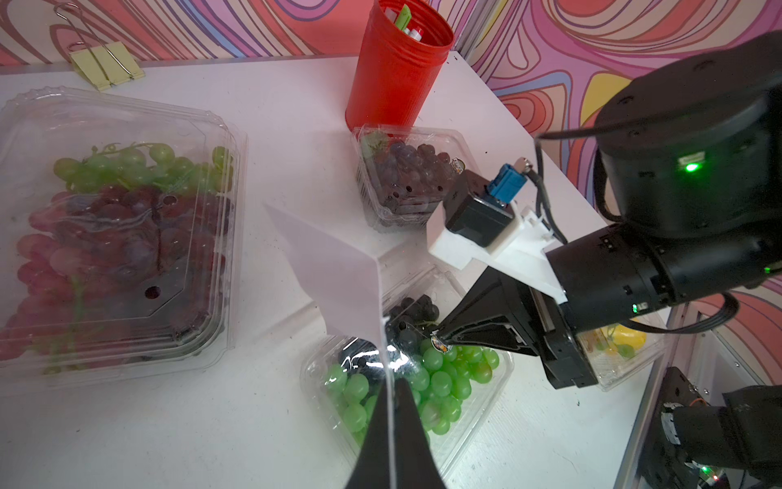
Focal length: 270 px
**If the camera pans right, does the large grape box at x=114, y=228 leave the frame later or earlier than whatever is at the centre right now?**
Earlier

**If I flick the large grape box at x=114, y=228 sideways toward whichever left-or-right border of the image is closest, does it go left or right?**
Left

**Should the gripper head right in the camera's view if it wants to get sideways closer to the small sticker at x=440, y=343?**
Yes

